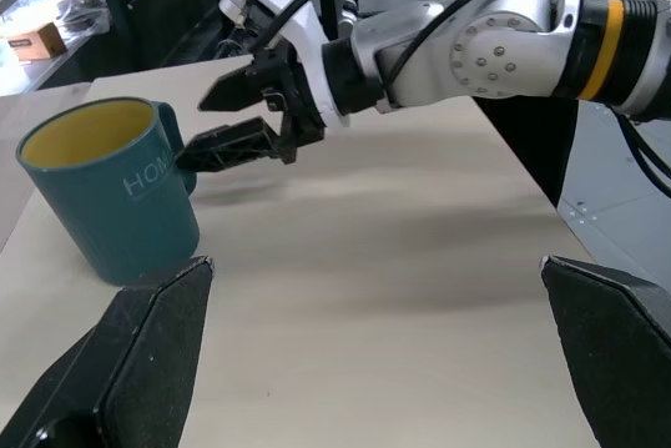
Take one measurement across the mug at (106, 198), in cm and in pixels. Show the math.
True size: about 9.4 cm
Opposite edges: (65, 227), (182, 145)
Apparent size = sqrt((182 - 65)^2 + (227 - 145)^2) = 143 px
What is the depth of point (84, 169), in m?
0.259
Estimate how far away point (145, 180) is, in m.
0.280
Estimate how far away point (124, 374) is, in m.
0.064
